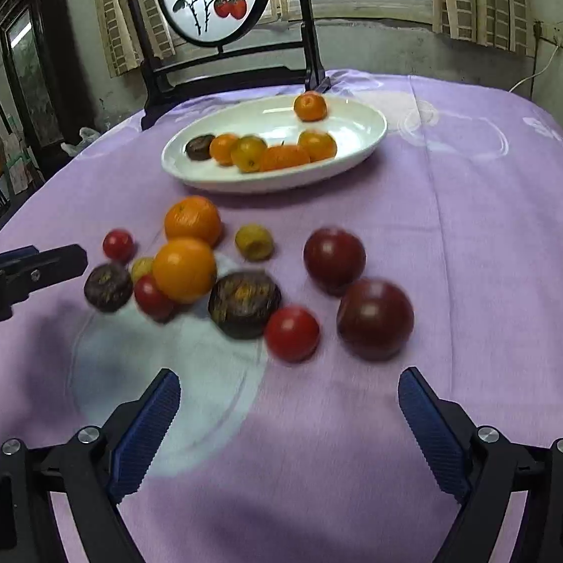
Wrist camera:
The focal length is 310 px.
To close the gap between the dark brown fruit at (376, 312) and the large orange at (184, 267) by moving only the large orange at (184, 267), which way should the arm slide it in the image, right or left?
Right.
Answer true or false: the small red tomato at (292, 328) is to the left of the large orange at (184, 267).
False.
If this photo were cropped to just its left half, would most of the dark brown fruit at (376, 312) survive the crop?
No.
